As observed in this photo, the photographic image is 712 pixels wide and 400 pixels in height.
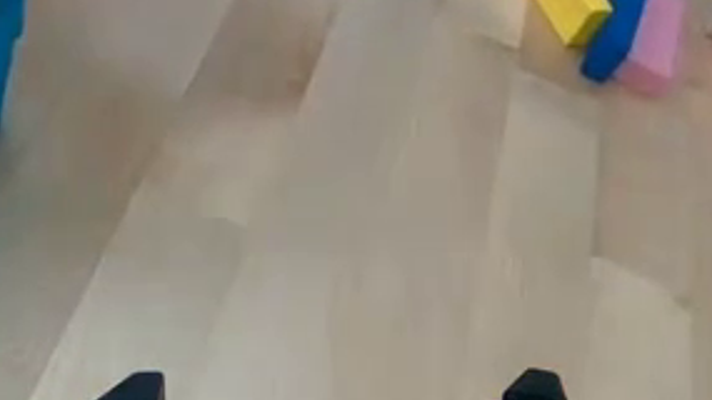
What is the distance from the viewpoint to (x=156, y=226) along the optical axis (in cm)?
29.8

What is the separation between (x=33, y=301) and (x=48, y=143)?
0.070m

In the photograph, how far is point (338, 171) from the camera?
346 millimetres

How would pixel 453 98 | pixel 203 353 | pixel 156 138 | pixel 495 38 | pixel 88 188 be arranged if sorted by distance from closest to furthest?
pixel 203 353, pixel 88 188, pixel 156 138, pixel 453 98, pixel 495 38

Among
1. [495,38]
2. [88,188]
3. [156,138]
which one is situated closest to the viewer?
[88,188]

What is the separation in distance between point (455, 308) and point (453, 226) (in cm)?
4.1

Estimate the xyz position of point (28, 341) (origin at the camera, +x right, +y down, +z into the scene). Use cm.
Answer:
(-10.9, 4.7, 25.3)

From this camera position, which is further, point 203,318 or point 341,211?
point 341,211

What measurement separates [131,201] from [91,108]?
0.157ft

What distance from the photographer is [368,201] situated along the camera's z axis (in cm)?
34.2

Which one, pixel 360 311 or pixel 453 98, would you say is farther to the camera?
pixel 453 98

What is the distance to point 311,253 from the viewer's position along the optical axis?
31.6 cm

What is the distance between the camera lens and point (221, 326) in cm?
28.3

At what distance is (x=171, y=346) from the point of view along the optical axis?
0.271m

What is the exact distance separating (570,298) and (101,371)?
0.638 ft

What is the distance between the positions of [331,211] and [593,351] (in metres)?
0.117

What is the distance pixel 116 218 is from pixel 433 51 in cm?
19.0

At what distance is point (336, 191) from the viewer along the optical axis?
0.340 metres

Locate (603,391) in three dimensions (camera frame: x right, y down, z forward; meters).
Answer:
(0.093, 0.074, 0.326)

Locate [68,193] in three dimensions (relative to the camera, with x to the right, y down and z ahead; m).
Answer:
(-0.108, -0.003, 0.293)

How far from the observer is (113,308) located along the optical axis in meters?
0.272

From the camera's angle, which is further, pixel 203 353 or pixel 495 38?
pixel 495 38

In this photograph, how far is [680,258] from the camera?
1.262ft
